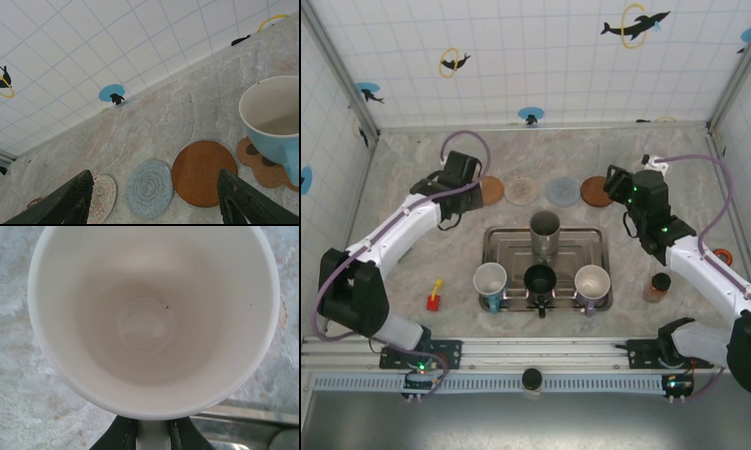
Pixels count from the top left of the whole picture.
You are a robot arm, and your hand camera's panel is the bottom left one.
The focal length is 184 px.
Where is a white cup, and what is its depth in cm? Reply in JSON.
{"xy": [149, 319], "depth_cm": 14.4}
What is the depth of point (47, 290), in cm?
6.6
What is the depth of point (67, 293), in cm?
7.8
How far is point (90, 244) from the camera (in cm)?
8.0
